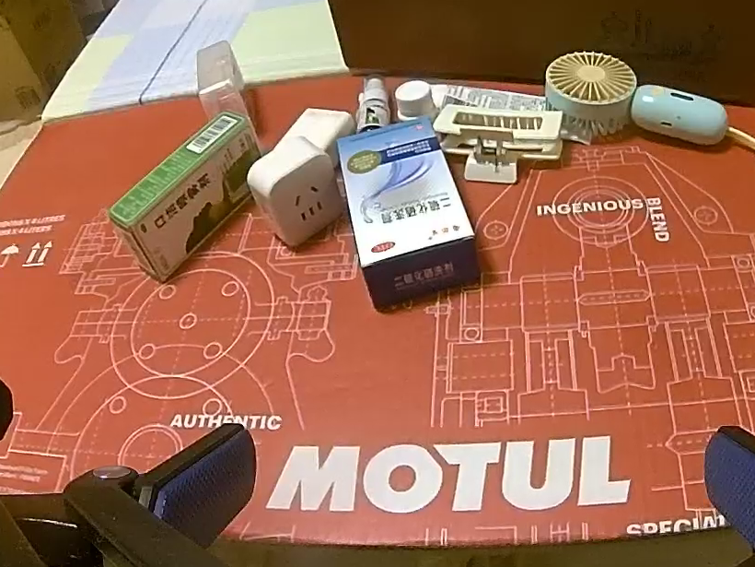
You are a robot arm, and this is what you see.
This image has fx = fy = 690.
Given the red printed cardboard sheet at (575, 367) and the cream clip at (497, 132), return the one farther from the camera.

the cream clip

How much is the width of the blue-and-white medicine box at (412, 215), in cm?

6.4 cm

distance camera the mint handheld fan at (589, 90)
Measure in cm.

45.1 cm

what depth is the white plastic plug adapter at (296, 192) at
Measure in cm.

41.1 cm

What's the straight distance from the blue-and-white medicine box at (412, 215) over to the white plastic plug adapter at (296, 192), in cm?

8.0 cm

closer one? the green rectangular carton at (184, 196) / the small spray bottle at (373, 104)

the green rectangular carton

